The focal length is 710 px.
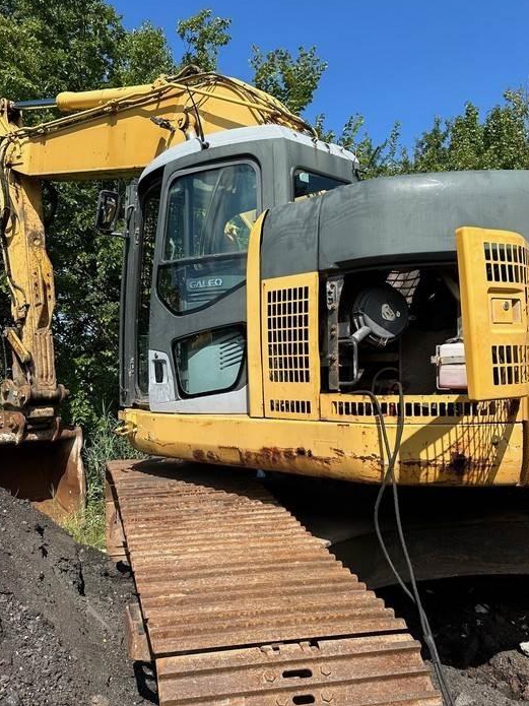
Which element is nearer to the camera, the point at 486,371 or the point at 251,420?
the point at 486,371

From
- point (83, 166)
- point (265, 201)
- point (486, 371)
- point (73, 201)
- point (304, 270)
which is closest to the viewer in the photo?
point (486, 371)

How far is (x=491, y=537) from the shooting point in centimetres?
414

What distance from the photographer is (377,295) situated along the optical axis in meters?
3.25

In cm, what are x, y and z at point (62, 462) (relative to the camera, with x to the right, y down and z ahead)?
(-201, 109, 700)

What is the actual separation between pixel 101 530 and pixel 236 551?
13.1ft

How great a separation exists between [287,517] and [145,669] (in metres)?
1.34

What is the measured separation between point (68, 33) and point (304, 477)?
9551 millimetres

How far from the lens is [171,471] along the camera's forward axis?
4.66m

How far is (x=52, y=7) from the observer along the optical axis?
36.2 feet

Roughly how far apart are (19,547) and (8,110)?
3990 mm

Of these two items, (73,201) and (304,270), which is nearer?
(304,270)

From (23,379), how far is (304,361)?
13.3 feet

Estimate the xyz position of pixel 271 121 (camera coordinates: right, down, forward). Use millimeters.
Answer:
(47, -1604, 4989)

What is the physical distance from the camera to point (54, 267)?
1023 centimetres

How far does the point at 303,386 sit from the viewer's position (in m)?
3.29

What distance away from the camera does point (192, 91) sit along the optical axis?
493 cm

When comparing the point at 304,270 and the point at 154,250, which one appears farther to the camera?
the point at 154,250

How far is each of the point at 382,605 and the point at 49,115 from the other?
9.07 m

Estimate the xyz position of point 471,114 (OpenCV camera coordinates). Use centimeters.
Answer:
(438, -505, 1543)

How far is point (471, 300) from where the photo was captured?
2.58m

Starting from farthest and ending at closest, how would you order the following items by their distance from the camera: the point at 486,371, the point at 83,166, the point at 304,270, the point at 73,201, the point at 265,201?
1. the point at 73,201
2. the point at 83,166
3. the point at 265,201
4. the point at 304,270
5. the point at 486,371

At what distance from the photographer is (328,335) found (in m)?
3.28
